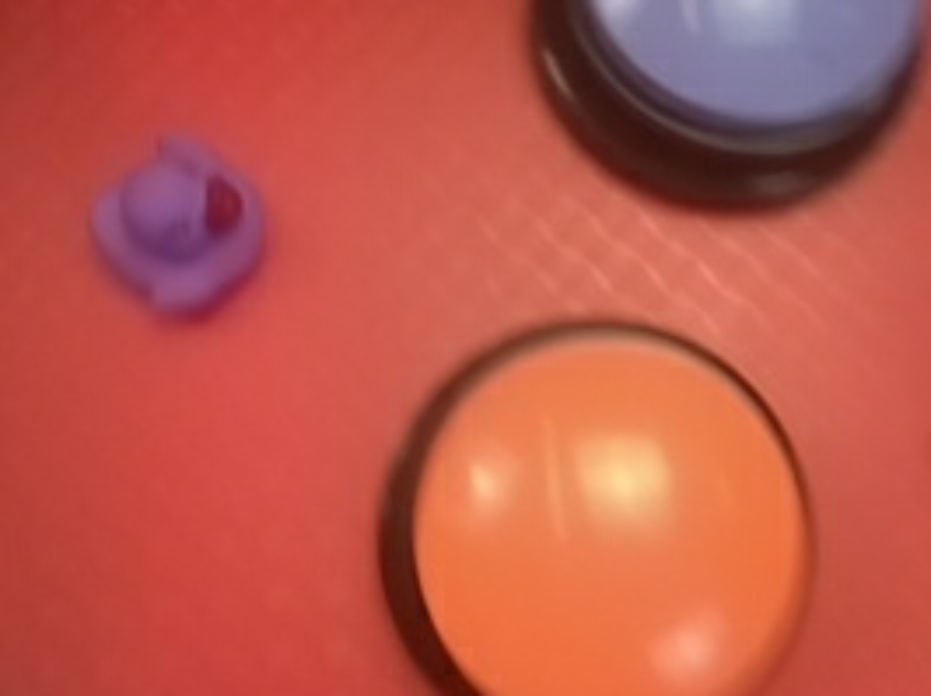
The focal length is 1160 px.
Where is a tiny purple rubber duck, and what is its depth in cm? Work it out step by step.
Pixel: (183, 218)
Opposite edges: (130, 175), (236, 281)
Apparent span = √((236 − 130)² + (281 − 175)²) = 150 px
Physical span ≈ 2.9 cm
Distance from the camera = focal length × physical span / apparent span = 1160 × 2.9 / 150 = 22.4 cm
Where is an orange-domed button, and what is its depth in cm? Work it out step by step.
Pixel: (593, 515)
Opposite edges: (451, 389), (759, 680)
Apparent span = √((759 − 451)² + (680 − 389)²) = 424 px
Physical span ≈ 8.0 cm
Distance from the camera = focal length × physical span / apparent span = 1160 × 8.0 / 424 = 21.9 cm
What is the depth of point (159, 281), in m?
0.233
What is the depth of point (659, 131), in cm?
23.7
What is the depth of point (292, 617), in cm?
23.4
